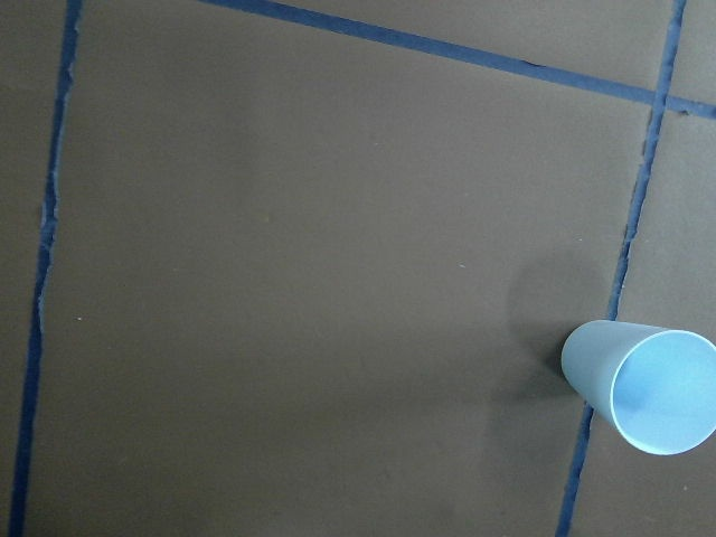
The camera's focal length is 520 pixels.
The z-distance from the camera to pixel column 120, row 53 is 34.0 cm.
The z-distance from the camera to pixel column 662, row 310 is 39.3 cm.
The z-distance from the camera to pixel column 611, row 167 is 37.8 cm.
